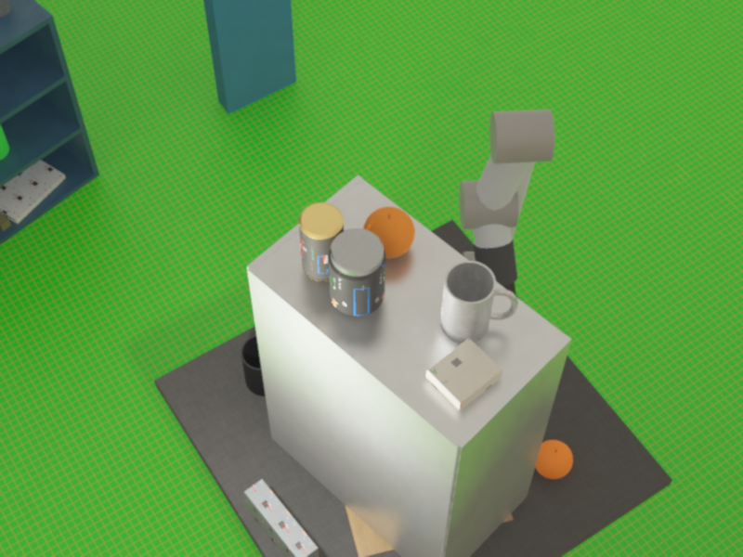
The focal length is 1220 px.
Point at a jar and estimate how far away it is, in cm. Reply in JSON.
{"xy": [357, 272], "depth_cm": 174.4}
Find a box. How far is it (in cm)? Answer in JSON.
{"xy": [463, 374], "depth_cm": 176.3}
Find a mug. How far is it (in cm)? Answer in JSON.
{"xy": [471, 315], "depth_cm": 175.1}
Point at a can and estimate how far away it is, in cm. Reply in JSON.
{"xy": [319, 238], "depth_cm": 177.9}
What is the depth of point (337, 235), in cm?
179.0
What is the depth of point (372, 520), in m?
2.250
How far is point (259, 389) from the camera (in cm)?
242.1
